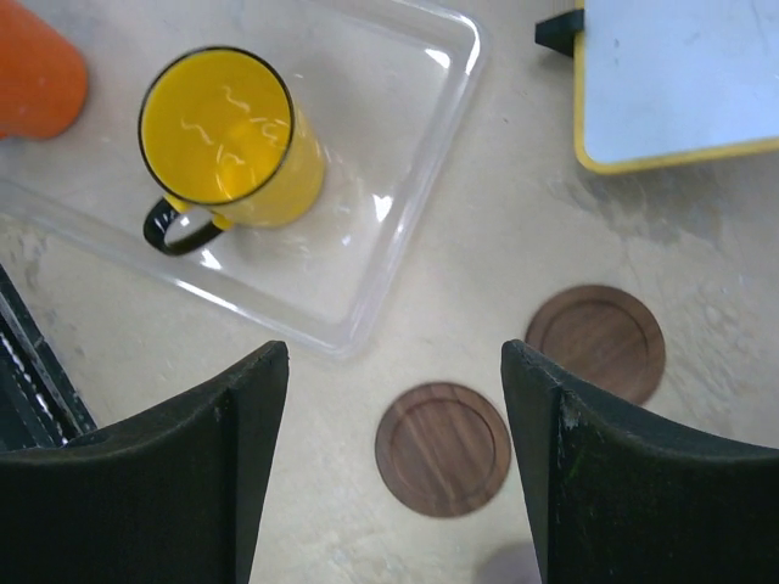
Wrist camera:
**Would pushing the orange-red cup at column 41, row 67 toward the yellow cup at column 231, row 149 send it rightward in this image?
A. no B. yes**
B

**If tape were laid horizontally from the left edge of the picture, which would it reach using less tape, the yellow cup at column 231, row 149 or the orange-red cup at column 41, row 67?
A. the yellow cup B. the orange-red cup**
B

